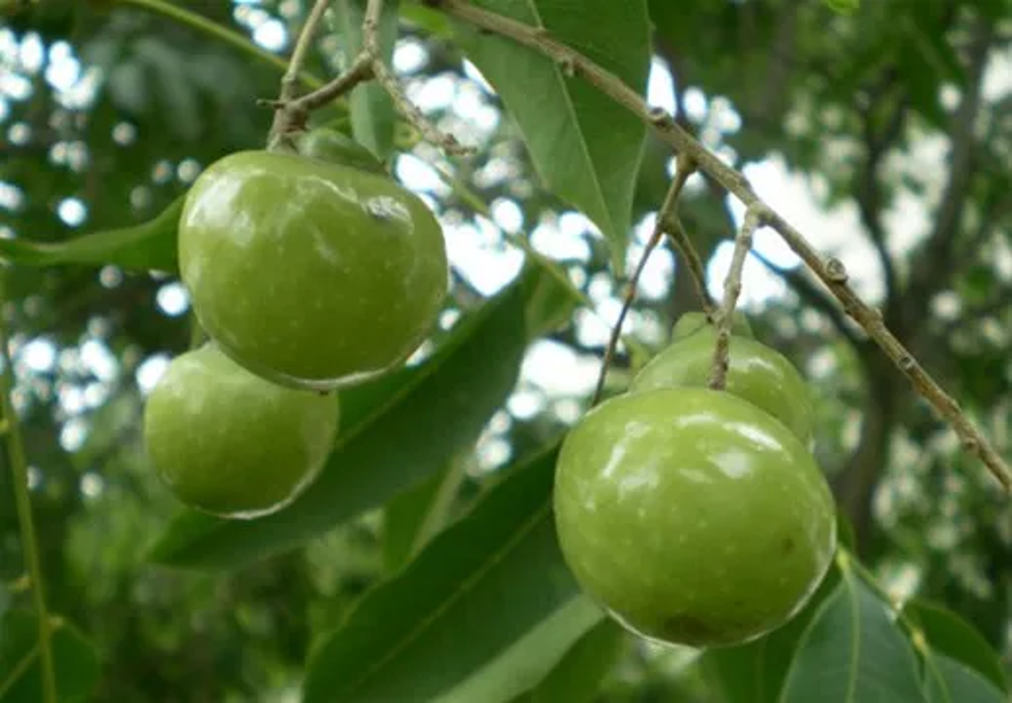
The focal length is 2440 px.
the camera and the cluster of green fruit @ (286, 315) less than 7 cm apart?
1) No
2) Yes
1
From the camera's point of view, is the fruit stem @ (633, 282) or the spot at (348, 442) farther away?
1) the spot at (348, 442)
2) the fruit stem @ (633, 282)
1
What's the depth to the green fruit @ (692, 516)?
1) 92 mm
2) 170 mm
2
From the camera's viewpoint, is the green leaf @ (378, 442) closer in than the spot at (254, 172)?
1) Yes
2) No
2
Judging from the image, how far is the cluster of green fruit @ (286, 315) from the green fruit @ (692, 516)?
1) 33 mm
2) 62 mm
1
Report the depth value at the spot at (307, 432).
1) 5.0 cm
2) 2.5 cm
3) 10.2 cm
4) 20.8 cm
4
